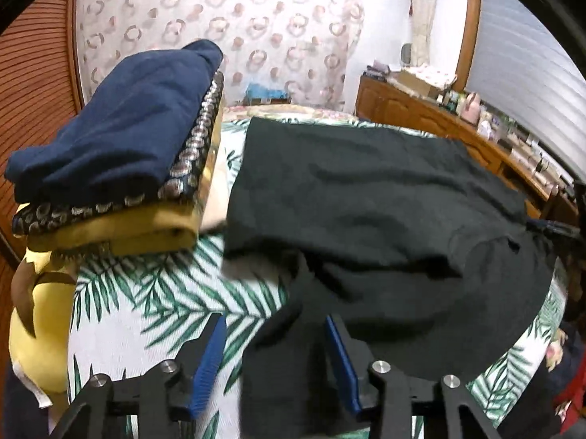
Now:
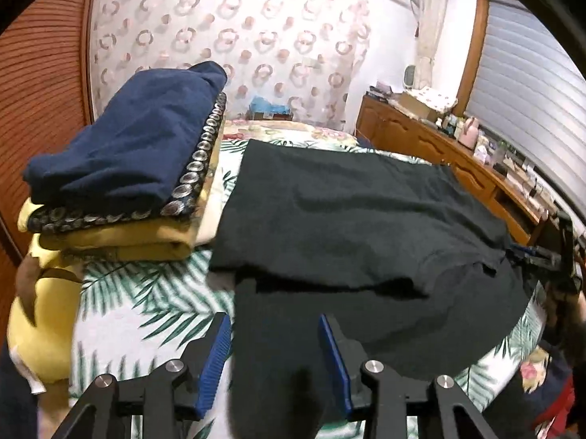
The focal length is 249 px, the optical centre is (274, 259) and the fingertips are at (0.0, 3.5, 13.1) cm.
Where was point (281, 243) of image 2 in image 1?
[298, 223]
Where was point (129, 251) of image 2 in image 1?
[124, 244]
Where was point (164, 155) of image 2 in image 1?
[158, 131]
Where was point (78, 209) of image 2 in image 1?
[64, 202]
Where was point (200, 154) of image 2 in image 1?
[200, 129]
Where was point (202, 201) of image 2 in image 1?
[205, 180]
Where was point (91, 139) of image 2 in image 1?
[77, 128]
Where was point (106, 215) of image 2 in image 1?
[94, 204]
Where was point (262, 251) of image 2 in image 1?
[277, 231]
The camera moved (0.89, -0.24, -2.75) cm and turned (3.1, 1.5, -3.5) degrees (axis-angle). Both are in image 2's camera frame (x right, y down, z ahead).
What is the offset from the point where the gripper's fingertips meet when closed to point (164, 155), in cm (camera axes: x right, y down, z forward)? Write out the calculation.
In image 1: (158, 131)
Lens distortion: too large to triangulate
Depth ~ 16.7 cm
Right of the camera ~ -8.5 cm
Down from the camera ~ -8.1 cm
Offset = (right, down, depth) - fingertips = (-8.5, -8.1, 16.7) - (0.0, 3.5, 13.1) = (-8.5, -11.6, 3.6) cm
Would closing now pinch that exact spot? no
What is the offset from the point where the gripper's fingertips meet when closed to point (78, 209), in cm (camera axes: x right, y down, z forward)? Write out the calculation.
In image 1: (64, 202)
Lens distortion: too large to triangulate
Depth ~ 15.3 cm
Right of the camera ~ -16.0 cm
Down from the camera ~ -4.1 cm
Offset = (right, down, depth) - fingertips = (-16.0, -4.1, 15.3) - (0.0, 3.5, 13.1) = (-16.0, -7.6, 2.2) cm
Would closing now pinch that exact spot? no
